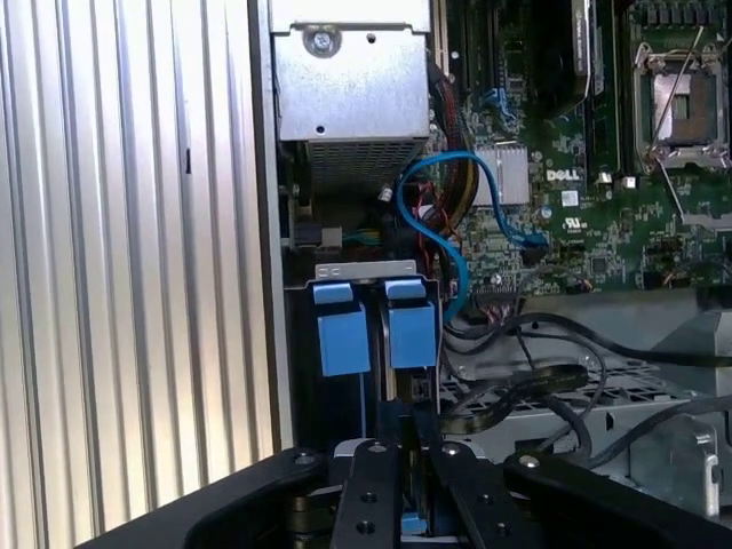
Given the blue-framed disk near (395, 336) and the motherboard near (595, 172), the farther one from the lens is the motherboard.
The range offset of the point at (665, 165) beyond the point at (438, 318) is 14 centimeters.
Along the camera's viewing axis, the point at (22, 241) is 31 centimeters out.
From where the picture was taken, the point at (44, 450) is about 32 centimeters away.
The distance between the lens and the point at (658, 111) is 35 centimeters.
Along the camera's viewing axis, the point at (555, 229) is 35 centimeters out.
As the crow flies, the motherboard near (595, 172) to the blue-framed disk near (395, 336) is 24 centimeters.
